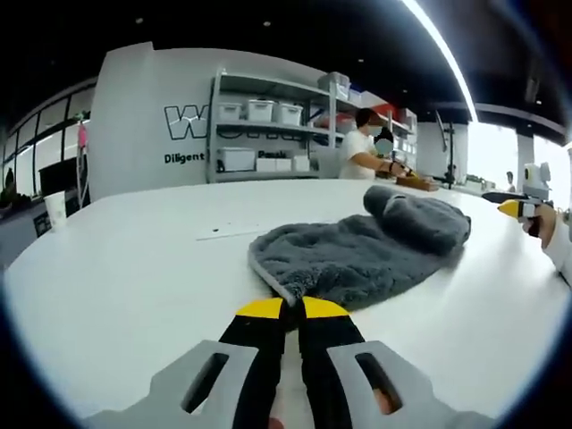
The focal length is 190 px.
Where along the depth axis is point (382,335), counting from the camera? 9.7 centimeters.
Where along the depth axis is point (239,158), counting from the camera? 208.1 centimeters.
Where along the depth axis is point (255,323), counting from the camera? 7.7 centimeters.
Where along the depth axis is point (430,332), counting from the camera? 8.8 centimeters.
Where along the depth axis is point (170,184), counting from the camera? 208.5 centimeters.
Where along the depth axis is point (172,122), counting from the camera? 186.8 centimeters.
